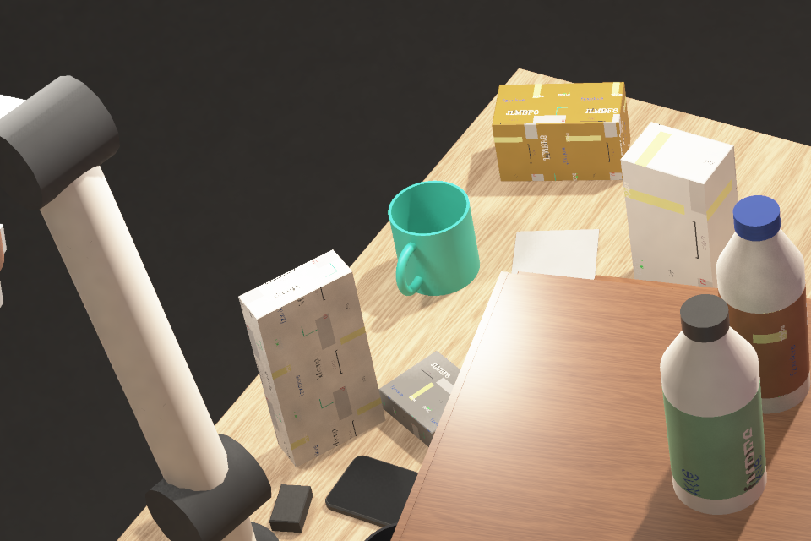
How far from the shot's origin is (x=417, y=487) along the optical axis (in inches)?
64.92

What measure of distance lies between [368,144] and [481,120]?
139.1 centimetres

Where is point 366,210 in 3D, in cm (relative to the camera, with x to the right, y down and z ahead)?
(-6.4, -9.8, 395.8)

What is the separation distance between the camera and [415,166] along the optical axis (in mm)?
4019

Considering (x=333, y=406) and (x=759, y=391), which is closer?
(x=759, y=391)

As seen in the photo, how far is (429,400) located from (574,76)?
185.4 cm

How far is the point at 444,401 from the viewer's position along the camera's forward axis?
7.705ft

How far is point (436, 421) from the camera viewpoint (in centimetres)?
233.0

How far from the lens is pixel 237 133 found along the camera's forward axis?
163.53 inches

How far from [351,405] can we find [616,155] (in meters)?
0.433

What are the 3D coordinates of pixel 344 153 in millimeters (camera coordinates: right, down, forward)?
(-103, -196, 4072)

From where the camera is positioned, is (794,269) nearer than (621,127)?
Yes

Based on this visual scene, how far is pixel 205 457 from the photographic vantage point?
2.122 meters

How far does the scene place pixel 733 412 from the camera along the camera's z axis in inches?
60.22

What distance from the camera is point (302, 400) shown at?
2.306 meters

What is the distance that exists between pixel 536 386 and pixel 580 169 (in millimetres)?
910

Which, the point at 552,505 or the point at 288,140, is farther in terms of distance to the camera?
the point at 288,140

